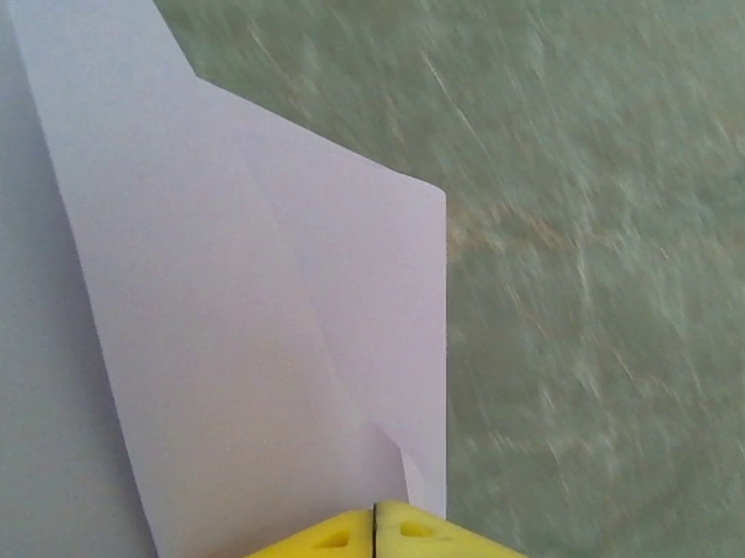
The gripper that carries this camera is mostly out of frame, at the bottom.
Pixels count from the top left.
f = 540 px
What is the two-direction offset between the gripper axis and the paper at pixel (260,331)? Left 21 millimeters, up 31 millimeters
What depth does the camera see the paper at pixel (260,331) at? Approximately 93 millimeters
